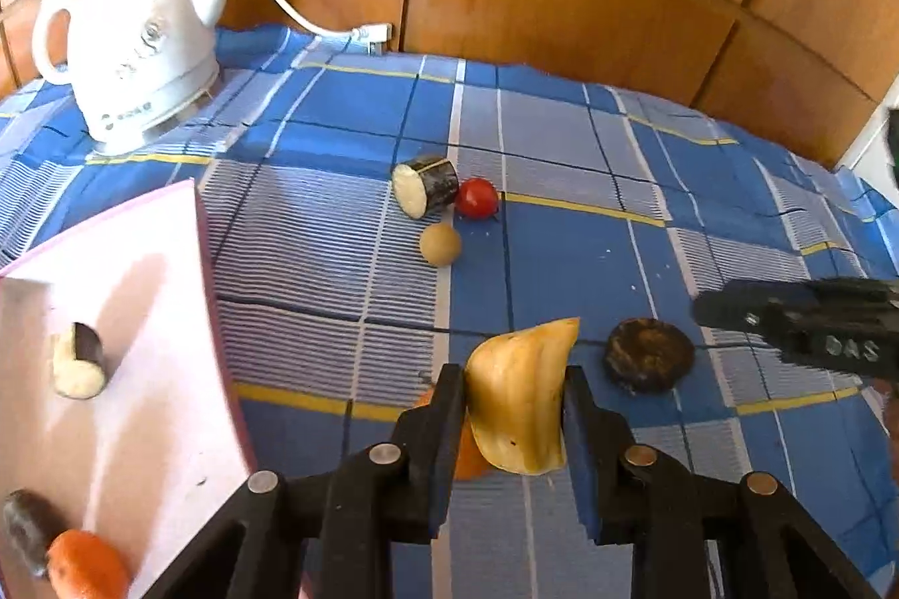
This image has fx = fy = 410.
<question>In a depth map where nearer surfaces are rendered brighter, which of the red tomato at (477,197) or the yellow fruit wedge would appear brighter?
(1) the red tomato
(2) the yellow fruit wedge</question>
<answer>(2)</answer>
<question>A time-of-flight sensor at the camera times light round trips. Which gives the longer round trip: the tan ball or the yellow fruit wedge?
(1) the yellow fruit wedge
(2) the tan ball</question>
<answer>(2)</answer>
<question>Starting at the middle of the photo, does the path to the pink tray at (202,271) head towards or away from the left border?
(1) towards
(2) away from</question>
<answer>(1)</answer>
